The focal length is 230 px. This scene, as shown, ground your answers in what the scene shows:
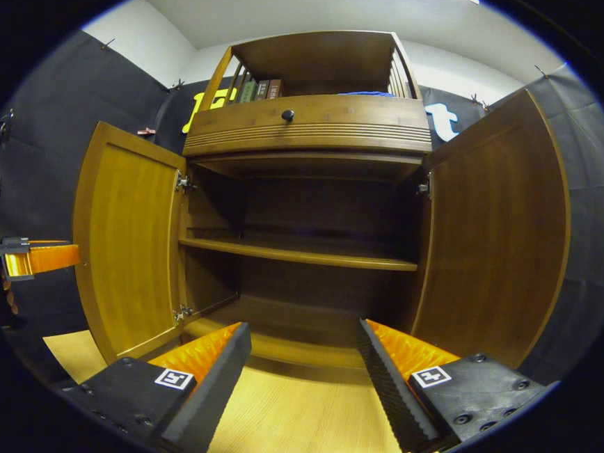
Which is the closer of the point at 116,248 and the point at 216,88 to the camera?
the point at 116,248

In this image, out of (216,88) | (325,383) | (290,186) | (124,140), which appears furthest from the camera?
(290,186)

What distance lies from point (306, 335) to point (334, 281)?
31.4 centimetres

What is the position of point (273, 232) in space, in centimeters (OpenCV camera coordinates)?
(-11.6, 3.0, 92.0)

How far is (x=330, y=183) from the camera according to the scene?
880mm

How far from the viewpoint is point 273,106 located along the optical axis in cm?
47.1

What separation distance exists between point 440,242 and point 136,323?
666mm

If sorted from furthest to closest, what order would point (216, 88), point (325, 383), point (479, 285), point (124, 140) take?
point (216, 88), point (325, 383), point (124, 140), point (479, 285)

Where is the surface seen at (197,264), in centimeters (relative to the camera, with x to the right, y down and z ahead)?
(-32.5, 13.3, 63.6)

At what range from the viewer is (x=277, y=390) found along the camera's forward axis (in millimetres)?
395

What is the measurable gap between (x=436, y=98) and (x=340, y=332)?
1.734 metres

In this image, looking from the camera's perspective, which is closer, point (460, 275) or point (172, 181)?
point (460, 275)

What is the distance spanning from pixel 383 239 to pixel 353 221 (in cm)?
14.2

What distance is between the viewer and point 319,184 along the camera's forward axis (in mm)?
891

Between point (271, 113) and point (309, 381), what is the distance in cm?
76.5

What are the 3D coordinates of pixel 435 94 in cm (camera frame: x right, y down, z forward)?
(97.3, -108.5, 115.2)

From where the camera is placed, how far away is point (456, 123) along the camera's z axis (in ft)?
3.569

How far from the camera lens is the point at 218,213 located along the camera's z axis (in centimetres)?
73.4

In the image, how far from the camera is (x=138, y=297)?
394mm

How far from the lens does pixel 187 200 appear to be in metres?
0.572

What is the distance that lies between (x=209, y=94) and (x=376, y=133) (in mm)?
582

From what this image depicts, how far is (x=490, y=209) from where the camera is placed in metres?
0.199
